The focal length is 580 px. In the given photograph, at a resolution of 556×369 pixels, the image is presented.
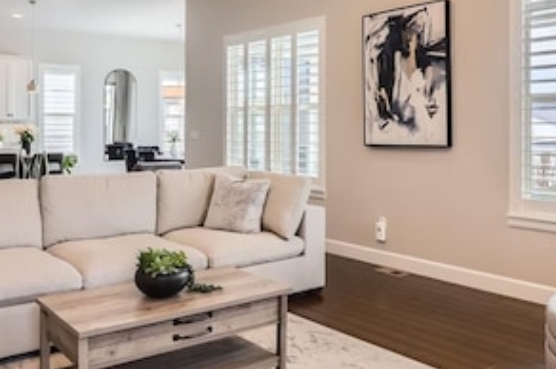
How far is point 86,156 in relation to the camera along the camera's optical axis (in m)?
10.3

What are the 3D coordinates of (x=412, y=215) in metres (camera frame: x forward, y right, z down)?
(4.95, 1.13, 0.25)

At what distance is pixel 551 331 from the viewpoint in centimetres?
275

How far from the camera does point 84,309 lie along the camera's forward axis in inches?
99.3

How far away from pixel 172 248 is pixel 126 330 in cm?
133

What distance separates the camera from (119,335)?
242 cm

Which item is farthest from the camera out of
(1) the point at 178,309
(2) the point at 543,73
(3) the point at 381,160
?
(3) the point at 381,160

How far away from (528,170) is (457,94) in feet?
2.62

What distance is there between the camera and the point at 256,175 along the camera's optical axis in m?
4.70

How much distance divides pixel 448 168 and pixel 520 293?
1063 millimetres

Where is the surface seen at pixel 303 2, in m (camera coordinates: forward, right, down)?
(5.76, 0.26, -1.87)

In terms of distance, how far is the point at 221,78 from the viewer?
274 inches

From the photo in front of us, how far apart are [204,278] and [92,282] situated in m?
0.67

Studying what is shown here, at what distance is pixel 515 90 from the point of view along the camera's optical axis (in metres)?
4.17

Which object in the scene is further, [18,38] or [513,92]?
[18,38]

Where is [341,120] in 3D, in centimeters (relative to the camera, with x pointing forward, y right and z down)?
(551, 61, -62)

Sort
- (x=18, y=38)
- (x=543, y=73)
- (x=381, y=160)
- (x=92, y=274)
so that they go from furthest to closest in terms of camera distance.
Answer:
1. (x=18, y=38)
2. (x=381, y=160)
3. (x=543, y=73)
4. (x=92, y=274)

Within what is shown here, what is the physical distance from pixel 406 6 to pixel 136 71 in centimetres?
719

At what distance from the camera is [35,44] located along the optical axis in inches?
380

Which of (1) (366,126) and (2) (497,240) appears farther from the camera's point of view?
(1) (366,126)

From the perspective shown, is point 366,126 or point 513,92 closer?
point 513,92

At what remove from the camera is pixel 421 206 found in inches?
192

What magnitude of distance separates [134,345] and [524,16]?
3.43 m
